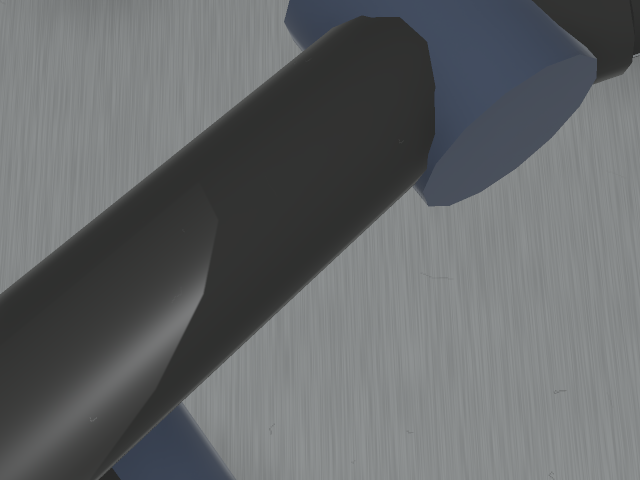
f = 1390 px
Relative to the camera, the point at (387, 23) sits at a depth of 52.6 cm.
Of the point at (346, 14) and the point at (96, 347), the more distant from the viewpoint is the point at (346, 14).
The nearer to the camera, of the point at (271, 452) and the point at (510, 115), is the point at (510, 115).
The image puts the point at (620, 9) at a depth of 54.1 cm.
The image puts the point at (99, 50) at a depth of 81.4 cm.
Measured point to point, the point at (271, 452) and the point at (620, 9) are 30.3 cm apart.
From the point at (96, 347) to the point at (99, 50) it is 41.1 cm.
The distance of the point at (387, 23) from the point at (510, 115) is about 5.9 cm.
